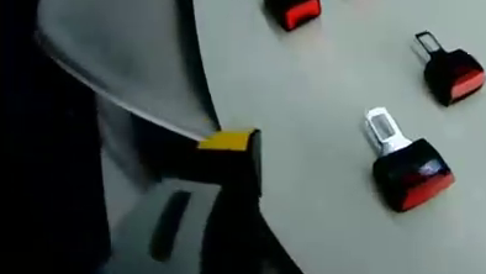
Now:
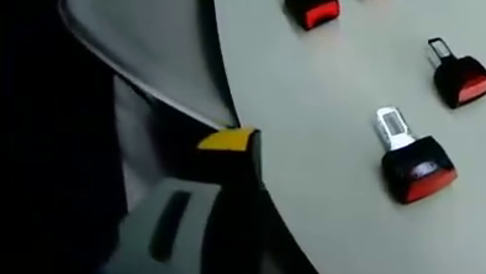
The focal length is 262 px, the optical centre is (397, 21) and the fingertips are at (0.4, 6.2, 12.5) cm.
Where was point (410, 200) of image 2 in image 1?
[405, 208]
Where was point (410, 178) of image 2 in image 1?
[405, 184]
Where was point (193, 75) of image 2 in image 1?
[171, 86]
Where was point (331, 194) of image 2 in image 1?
[321, 205]
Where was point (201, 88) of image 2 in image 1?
[180, 99]
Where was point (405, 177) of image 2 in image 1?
[399, 183]
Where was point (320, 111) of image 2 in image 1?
[305, 117]
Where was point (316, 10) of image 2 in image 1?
[297, 9]
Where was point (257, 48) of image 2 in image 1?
[237, 53]
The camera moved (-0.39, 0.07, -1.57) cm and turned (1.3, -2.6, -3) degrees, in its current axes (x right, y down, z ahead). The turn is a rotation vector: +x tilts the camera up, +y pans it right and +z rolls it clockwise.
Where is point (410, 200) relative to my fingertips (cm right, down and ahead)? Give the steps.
Same point in image 1: (405, 208)
Lens distortion: too large to triangulate
Depth ≈ 16.8 cm
Right of the camera ≈ 1.0 cm
Down from the camera ≈ 13.9 cm
From the fingertips = (right, down, depth) - fingertips = (1.0, 13.9, 16.8) - (0.4, 6.2, 12.5) = (0.6, 7.7, 4.3) cm
Between the fingers? no
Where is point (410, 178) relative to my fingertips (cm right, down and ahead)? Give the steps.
Same point in image 1: (405, 184)
Lens distortion: too large to triangulate
Depth ≈ 17.0 cm
Right of the camera ≈ 0.9 cm
Down from the camera ≈ 11.7 cm
From the fingertips = (right, down, depth) - fingertips = (0.9, 11.7, 17.0) - (0.4, 6.2, 12.5) = (0.5, 5.5, 4.5) cm
Between the fingers? no
